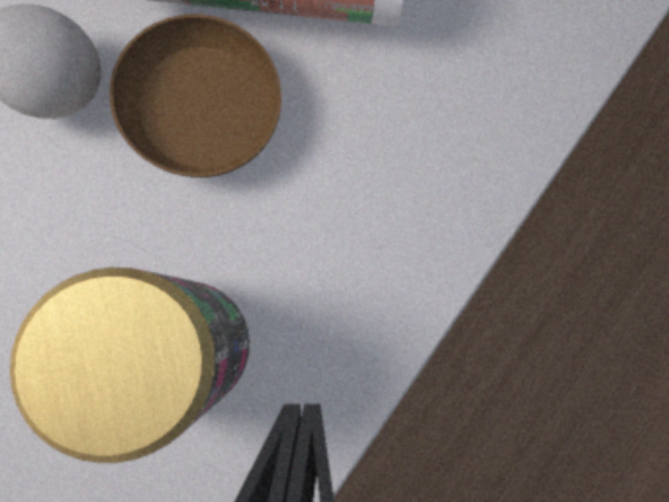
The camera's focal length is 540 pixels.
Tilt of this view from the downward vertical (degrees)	6
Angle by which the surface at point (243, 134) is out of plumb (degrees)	90
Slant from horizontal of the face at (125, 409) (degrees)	0
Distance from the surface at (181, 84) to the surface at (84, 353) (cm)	18
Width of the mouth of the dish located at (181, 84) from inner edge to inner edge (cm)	9
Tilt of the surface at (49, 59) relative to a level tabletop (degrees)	37
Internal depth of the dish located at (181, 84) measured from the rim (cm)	2
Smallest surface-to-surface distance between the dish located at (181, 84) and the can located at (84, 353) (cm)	6
